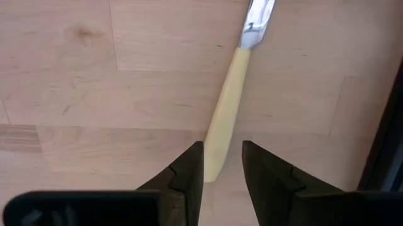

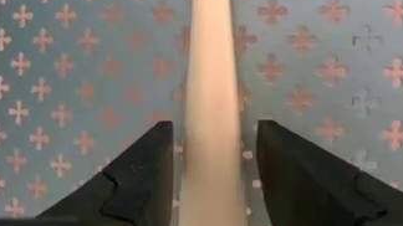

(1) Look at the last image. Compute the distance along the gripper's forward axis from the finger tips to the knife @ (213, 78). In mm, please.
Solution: 6 mm
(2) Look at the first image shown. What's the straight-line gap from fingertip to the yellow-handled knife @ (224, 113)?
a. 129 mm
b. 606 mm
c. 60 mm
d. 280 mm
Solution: c
